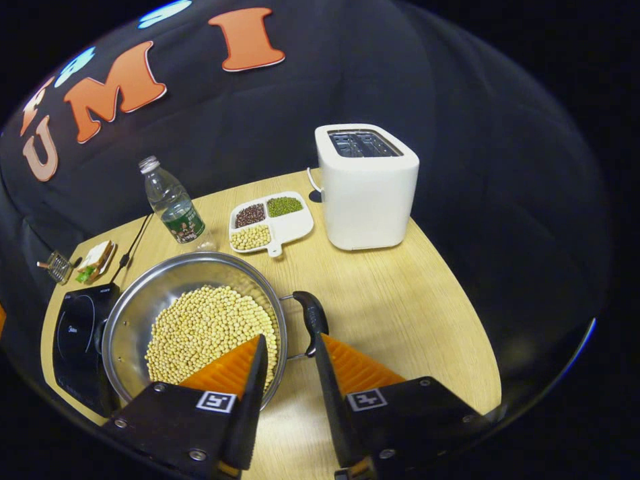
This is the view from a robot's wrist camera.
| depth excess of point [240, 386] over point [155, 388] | 1 in |
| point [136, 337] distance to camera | 8 in |
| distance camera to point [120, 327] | 8 in |
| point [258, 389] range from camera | 3 in |
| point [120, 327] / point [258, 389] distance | 11 in |
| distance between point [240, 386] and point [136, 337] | 11 in |
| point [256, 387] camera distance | 3 in |
